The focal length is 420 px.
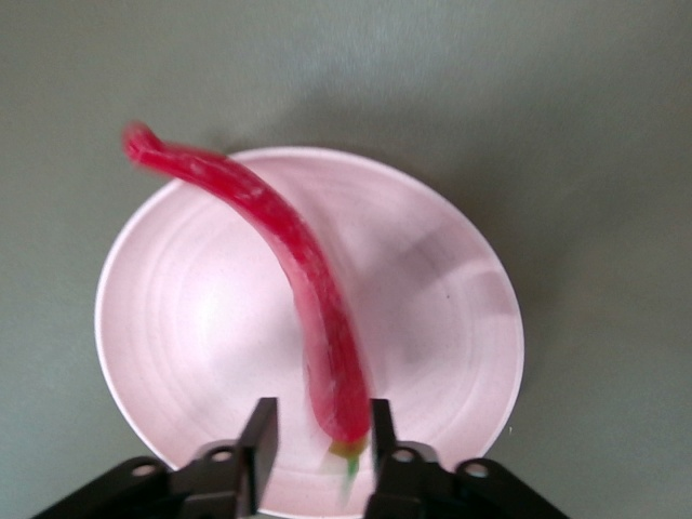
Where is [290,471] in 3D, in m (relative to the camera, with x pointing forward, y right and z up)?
(0.242, -0.034, -0.121)

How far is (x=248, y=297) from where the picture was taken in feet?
0.684

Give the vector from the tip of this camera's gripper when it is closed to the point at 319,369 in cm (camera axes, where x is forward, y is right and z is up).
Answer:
(3.1, -0.4, 1.3)

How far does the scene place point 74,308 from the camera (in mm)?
226

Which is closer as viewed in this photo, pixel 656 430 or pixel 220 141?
pixel 220 141

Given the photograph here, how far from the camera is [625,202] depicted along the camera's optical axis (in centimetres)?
18.6

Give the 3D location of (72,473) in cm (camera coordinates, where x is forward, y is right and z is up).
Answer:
(26.8, -17.9, -13.5)

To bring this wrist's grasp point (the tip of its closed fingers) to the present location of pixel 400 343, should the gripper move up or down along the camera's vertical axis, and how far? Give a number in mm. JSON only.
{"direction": "up", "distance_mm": 23}

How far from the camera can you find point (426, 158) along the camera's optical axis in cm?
18.6

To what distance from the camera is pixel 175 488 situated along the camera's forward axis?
0.358 feet

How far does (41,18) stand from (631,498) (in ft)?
1.273

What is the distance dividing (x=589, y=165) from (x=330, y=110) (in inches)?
4.56

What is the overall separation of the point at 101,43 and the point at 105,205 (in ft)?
0.236

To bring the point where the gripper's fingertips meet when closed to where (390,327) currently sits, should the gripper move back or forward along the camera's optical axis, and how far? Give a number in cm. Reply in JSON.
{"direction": "forward", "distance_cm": 4.3}

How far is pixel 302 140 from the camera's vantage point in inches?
7.34

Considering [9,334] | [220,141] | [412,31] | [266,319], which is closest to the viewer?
[412,31]

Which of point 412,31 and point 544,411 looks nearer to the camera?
point 412,31

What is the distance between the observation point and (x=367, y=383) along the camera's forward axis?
0.719 ft

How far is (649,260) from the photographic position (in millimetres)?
194

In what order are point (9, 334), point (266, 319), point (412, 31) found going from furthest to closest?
point (9, 334)
point (266, 319)
point (412, 31)

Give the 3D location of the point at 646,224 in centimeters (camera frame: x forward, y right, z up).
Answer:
(18.9, 13.5, 1.8)

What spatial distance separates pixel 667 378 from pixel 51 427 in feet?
1.161

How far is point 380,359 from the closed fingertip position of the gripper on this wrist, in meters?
0.058

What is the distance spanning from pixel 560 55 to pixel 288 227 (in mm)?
131

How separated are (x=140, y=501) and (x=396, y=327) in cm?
13.2

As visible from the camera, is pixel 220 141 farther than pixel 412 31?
Yes

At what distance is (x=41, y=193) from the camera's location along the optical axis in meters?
0.204
